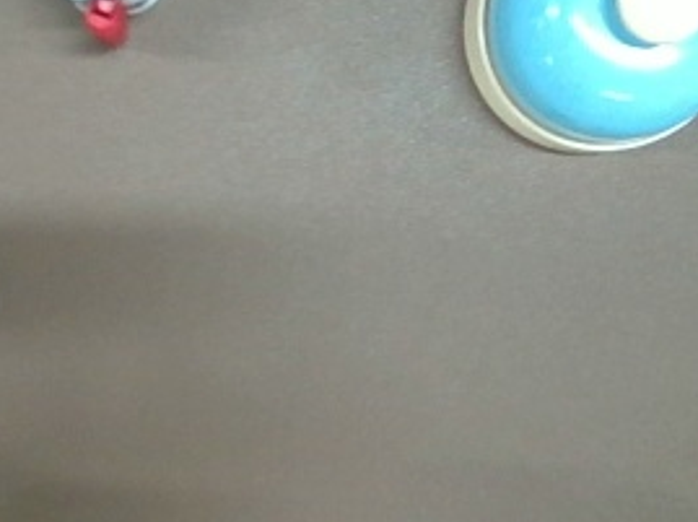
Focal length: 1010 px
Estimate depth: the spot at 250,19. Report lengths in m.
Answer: 0.259 meters
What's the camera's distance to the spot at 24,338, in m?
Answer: 0.258 meters
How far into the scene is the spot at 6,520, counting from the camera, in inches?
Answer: 10.3 inches
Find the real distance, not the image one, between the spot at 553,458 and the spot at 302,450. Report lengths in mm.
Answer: 67 millimeters
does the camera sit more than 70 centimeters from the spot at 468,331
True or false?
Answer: false
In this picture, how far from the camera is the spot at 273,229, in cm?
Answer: 26.5 centimeters
